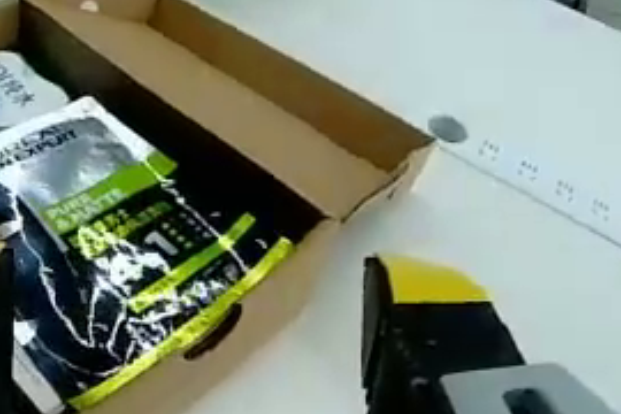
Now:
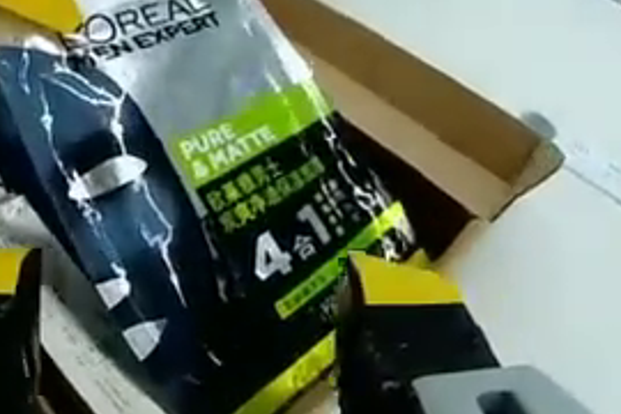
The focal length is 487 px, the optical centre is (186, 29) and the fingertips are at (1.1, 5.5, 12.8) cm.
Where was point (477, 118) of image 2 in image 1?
[372, 126]
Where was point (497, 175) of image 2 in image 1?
[387, 176]
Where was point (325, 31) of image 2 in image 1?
[234, 51]
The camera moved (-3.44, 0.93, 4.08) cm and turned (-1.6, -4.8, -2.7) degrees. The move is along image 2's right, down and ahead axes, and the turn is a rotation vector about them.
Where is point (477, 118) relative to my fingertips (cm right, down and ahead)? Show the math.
Same point in image 1: (372, 126)
Lens distortion: too large to triangulate
Depth by eye ≈ 28.2 cm
Right of the camera ≈ 19.6 cm
Down from the camera ≈ 6.0 cm
Offset = (right, down, depth) − fingertips = (19.6, 6.0, 28.2) − (1.1, 5.5, 12.8) = (18.5, 0.5, 15.4) cm
Would closing now pinch that exact spot? no
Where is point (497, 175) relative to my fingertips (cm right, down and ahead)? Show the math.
Same point in image 1: (387, 176)
Lens distortion: too large to triangulate
Depth by eye ≈ 25.9 cm
Right of the camera ≈ 20.2 cm
Down from the camera ≈ 9.5 cm
Offset = (right, down, depth) − fingertips = (20.2, 9.5, 25.9) − (1.1, 5.5, 12.8) = (19.1, 4.0, 13.1) cm
Would closing now pinch that exact spot? no
